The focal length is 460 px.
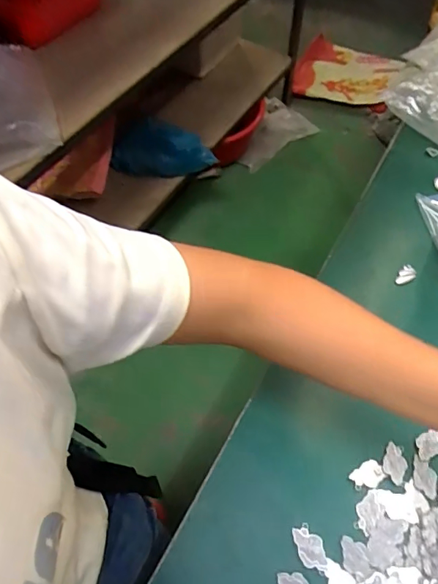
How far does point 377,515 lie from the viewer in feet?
1.377

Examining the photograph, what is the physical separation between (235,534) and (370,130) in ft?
5.062

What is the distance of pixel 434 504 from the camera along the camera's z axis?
1.397ft

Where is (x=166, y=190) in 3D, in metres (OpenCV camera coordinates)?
(-0.148, -0.286, 1.303)

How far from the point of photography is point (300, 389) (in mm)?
469

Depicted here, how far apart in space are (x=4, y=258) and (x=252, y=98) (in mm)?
1170

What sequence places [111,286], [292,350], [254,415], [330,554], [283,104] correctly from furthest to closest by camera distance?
[283,104] → [254,415] → [330,554] → [292,350] → [111,286]

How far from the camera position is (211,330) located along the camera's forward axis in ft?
1.163

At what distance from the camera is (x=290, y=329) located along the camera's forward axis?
0.324m

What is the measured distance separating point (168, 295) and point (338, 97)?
5.455 feet

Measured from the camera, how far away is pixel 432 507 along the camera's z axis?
1.389 feet

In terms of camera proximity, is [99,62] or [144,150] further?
[144,150]

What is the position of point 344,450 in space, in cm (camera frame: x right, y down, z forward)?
(12.1, 15.2, 44.7)

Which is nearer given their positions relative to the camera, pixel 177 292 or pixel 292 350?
pixel 177 292

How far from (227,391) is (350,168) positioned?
3.104ft

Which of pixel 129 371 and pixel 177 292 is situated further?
pixel 129 371

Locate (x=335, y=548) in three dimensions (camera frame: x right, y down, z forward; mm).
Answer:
(101, 222, 403)

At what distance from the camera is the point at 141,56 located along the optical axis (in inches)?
32.96

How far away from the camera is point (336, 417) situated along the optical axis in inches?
18.20

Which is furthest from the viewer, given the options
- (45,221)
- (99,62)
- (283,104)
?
(283,104)

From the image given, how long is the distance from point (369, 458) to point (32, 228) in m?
0.370

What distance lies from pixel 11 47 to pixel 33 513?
997mm

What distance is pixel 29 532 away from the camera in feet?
0.812
